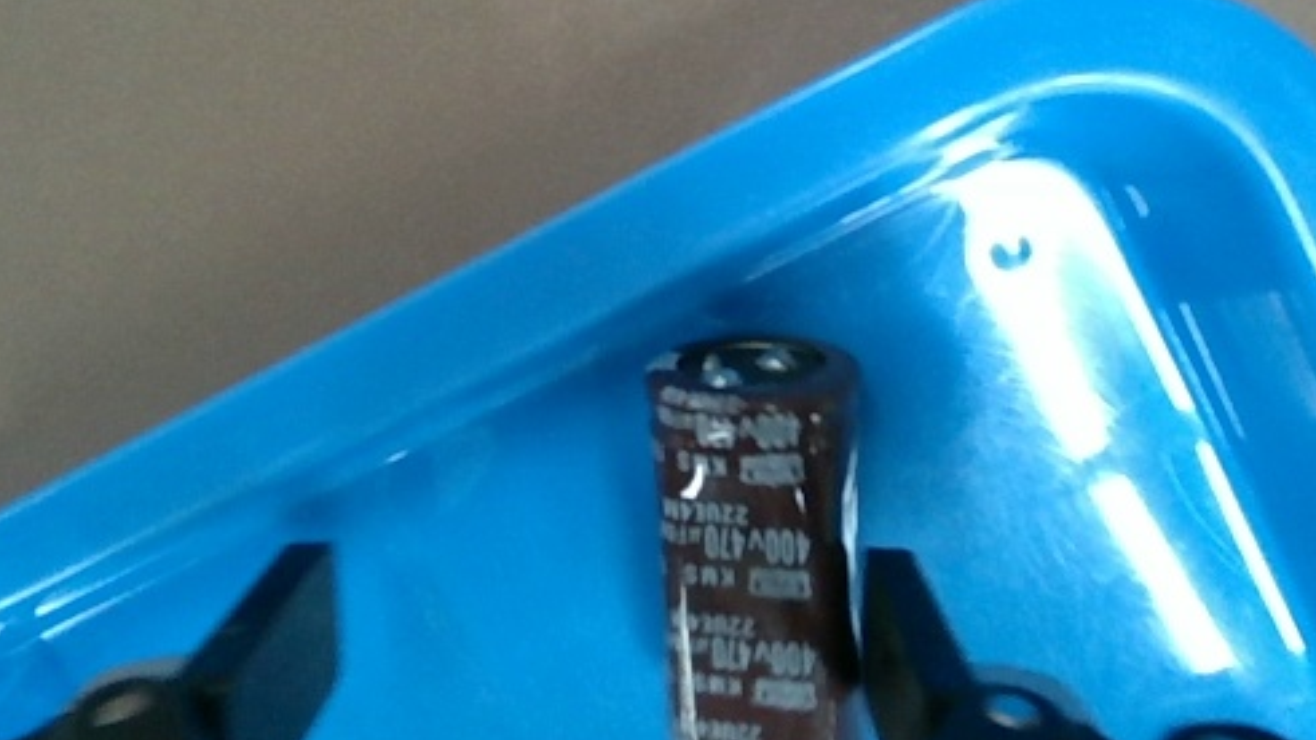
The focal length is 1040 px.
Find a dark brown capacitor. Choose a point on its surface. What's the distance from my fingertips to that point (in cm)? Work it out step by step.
Where the fingertips would meet: pixel (597, 616), depth ≈ 16.4 cm
Dark brown capacitor: pixel (754, 599), depth ≈ 13.6 cm
Forward = object depth - fingertip depth = 13.6 - 16.4 = -2.8 cm
Right of the fingertips ≈ 2.2 cm
Down from the fingertips ≈ -1.3 cm
Straight-line distance = √(forward² + right² + down²) = √((-2.8)² + 2.2² + (-1.3)²) = 3.8 cm
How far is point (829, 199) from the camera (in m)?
0.123
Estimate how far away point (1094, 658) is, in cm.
16.2
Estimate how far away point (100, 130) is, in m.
0.165
